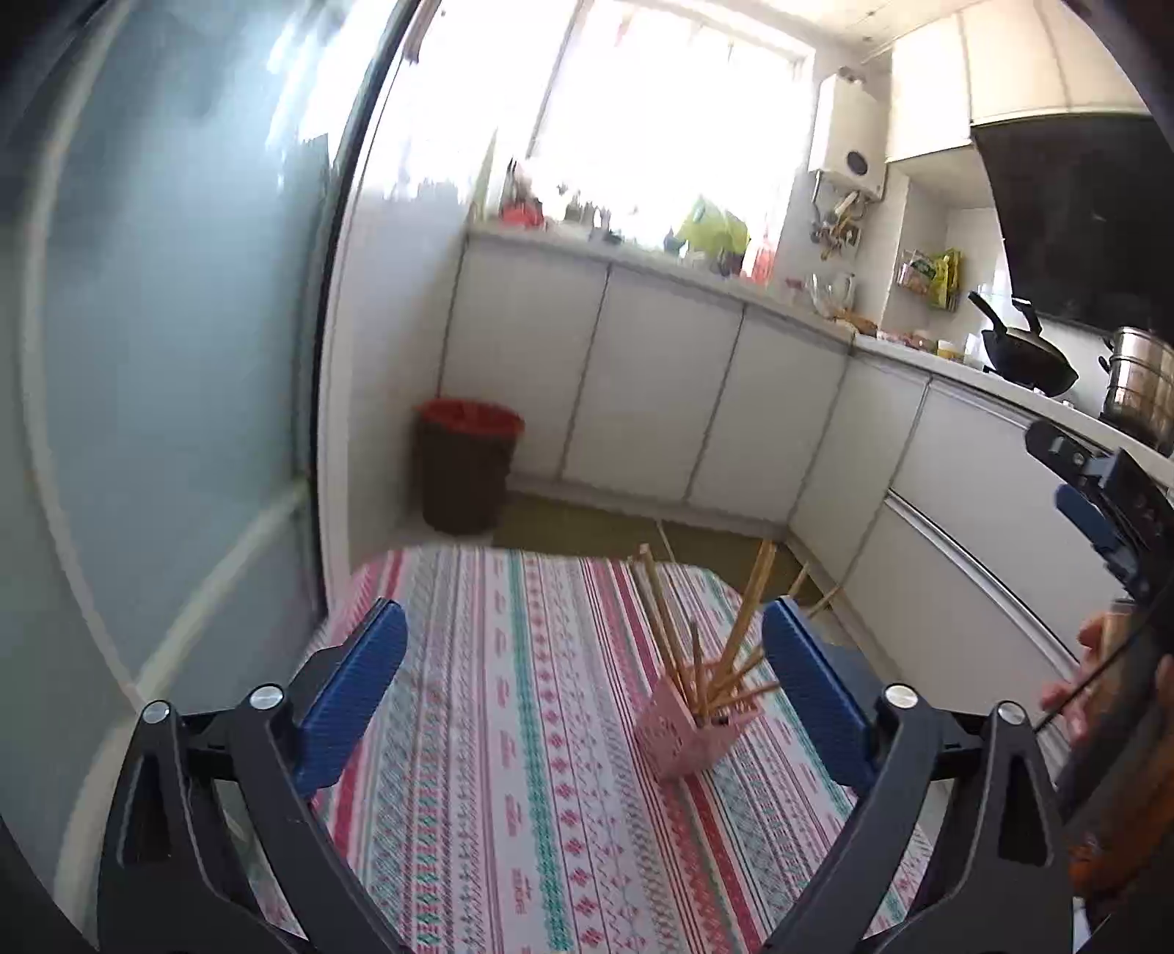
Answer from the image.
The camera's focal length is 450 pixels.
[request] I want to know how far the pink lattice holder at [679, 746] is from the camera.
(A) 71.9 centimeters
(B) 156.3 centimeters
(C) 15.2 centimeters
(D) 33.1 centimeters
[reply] D
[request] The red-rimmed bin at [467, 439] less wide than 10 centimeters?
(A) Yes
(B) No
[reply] B
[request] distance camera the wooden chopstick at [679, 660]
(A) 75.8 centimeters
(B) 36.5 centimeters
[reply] B
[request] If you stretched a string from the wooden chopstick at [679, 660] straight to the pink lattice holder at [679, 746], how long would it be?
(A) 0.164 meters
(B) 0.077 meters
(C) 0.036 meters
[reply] B
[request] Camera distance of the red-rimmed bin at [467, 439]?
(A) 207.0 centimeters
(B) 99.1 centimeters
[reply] B
